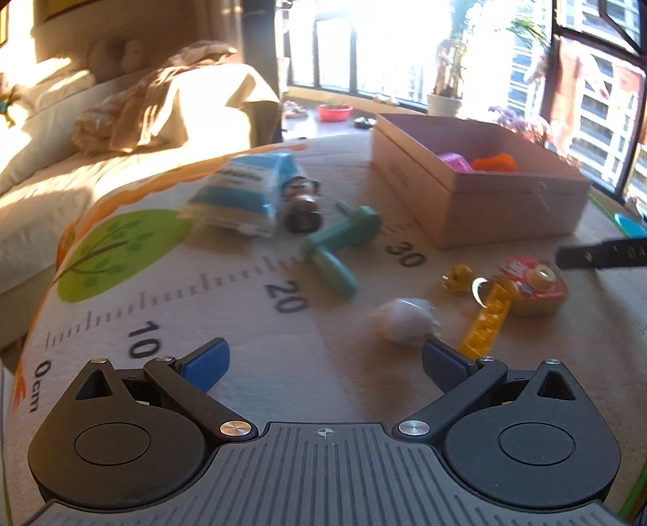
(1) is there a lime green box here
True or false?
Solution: false
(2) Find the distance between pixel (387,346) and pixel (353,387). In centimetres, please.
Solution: 3.4 centimeters
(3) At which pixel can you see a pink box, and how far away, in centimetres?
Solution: (506,210), 22.2 centimeters
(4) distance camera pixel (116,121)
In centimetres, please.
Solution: 75.3 centimeters
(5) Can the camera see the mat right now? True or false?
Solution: true
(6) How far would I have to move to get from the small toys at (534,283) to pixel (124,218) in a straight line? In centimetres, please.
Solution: 40.2 centimeters
